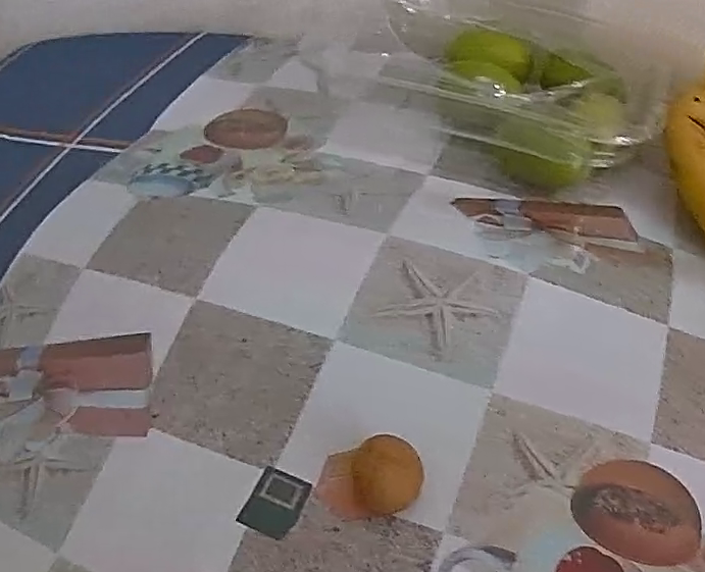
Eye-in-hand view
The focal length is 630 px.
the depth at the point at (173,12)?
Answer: 48.0 centimeters
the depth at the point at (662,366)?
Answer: 24.2 centimeters
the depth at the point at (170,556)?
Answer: 20.2 centimeters
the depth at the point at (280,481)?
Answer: 21.9 centimeters
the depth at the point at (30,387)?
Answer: 25.5 centimeters
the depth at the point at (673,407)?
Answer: 22.9 centimeters
